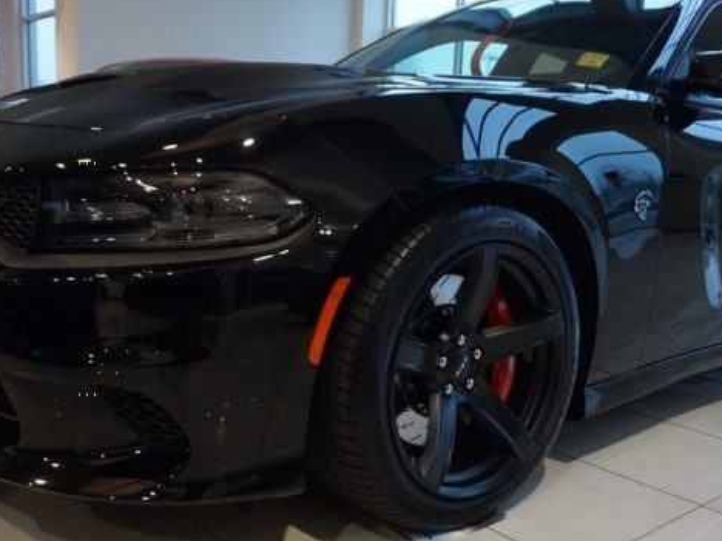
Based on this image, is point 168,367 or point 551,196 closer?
point 168,367

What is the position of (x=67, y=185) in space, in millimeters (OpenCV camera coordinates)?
(-439, -126, 1271)

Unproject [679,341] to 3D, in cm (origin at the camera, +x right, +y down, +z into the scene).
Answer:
(78, 17, 201)

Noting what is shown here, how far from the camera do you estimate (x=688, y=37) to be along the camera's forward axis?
205 cm

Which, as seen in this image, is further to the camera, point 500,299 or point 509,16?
point 509,16

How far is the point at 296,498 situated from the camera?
68.3 inches

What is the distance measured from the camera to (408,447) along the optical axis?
1550 mm

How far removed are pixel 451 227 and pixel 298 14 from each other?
32.8ft

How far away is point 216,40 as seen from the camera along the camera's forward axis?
10.2 metres

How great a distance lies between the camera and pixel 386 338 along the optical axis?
138 cm

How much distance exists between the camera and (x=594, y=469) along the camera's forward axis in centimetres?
198

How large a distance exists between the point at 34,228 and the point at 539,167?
90 cm

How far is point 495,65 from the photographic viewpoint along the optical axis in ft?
7.12

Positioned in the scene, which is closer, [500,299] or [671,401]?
[500,299]

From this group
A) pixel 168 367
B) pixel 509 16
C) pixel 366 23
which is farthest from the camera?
pixel 366 23

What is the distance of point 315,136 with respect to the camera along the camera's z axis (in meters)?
1.34

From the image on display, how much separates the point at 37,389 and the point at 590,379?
114 centimetres

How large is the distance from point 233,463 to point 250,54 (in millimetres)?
9709

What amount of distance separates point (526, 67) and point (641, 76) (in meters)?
0.29

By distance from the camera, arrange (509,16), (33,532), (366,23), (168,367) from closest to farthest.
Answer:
(168,367) < (33,532) < (509,16) < (366,23)

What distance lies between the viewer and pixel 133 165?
49.8 inches

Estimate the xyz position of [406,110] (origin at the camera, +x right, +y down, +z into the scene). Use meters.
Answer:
(0.08, -0.27, 1.45)

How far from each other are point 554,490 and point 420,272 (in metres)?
0.73
